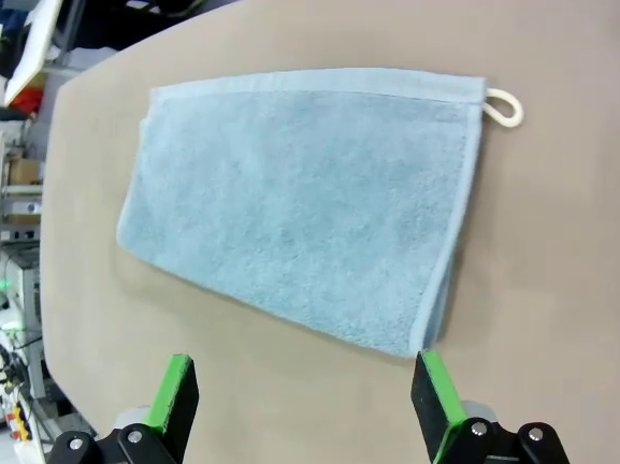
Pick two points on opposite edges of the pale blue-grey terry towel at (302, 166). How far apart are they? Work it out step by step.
Actual size ≈ 18.4 cm
Endpoints: (271, 313), (323, 70)
Size in pixels = sqrt((323 - 271)^2 + (313 - 70)^2) = 249 px
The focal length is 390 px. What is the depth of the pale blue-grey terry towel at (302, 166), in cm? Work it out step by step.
Depth = focal length * actual size / size in pixels = 390 * 18.4 / 249 = 28.8 cm
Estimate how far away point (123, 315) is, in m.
0.46
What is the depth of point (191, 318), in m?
0.36
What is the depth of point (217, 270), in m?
0.33
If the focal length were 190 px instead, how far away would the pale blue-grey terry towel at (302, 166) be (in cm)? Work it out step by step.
Depth = focal length * actual size / size in pixels = 190 * 18.4 / 249 = 14.0 cm
